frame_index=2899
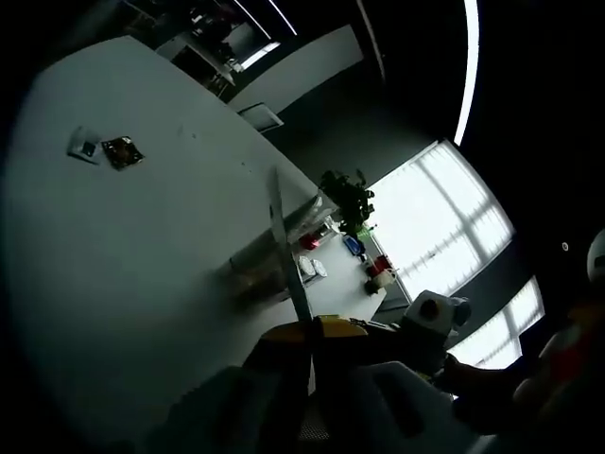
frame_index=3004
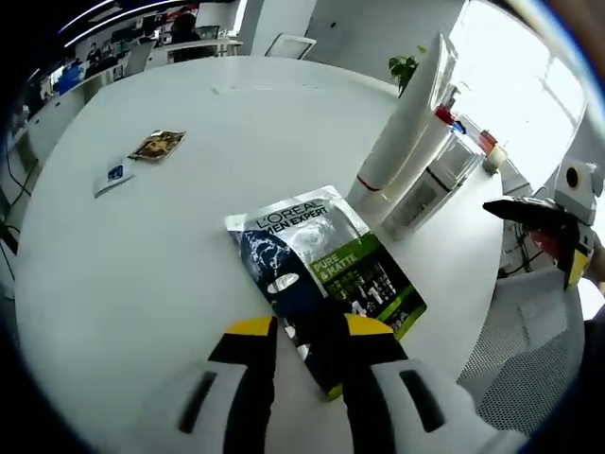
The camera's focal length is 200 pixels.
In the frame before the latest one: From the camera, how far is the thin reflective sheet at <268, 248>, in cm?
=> I'd estimate 24.1 centimetres.
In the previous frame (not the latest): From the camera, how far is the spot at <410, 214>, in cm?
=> 232.7 centimetres, roughly.
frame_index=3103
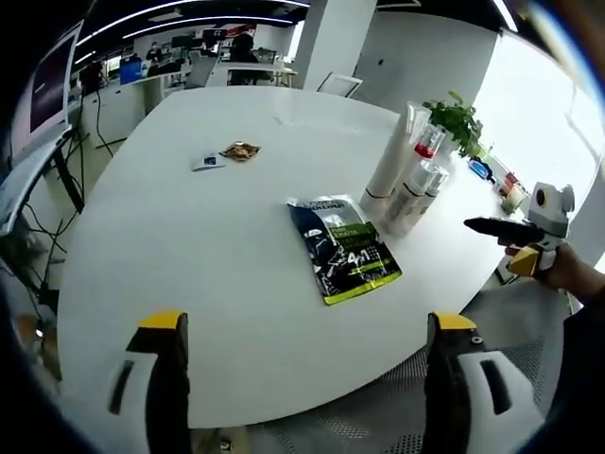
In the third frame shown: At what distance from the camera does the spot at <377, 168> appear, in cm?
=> Somewhere near 27.2 centimetres.
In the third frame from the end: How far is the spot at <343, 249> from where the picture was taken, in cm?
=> Depth: 117.3 centimetres.
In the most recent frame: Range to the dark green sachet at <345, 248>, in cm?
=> The camera is 25.3 centimetres from the dark green sachet at <345, 248>.
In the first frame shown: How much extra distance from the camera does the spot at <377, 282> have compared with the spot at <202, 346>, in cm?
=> Close to 86.6 centimetres.
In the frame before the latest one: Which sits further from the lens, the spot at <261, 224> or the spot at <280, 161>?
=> The more distant is the spot at <280, 161>.
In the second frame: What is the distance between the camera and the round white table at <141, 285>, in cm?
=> It's 10.6 centimetres away.
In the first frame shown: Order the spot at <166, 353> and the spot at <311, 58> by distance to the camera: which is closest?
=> The spot at <166, 353> sits closer.
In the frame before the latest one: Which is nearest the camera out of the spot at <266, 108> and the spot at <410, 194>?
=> The spot at <410, 194>, it seems.
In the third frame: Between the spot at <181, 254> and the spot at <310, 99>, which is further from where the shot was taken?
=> My answer is the spot at <310, 99>.
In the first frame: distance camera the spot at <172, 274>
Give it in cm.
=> The depth is 19.4 centimetres.
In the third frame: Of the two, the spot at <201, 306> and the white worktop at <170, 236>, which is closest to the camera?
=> The spot at <201, 306>, by the look of it.
